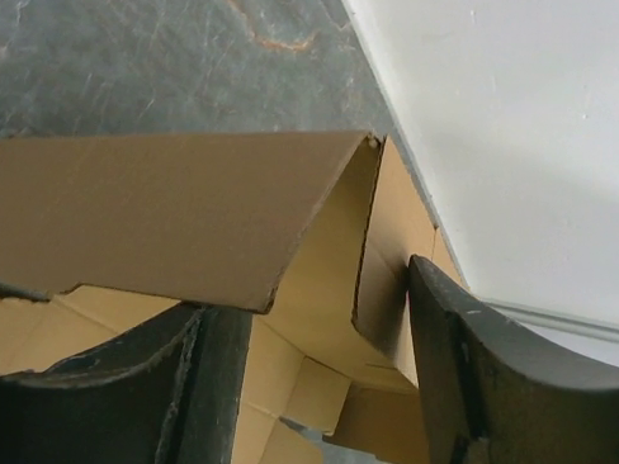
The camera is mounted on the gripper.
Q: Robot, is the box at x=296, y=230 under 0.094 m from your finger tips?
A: yep
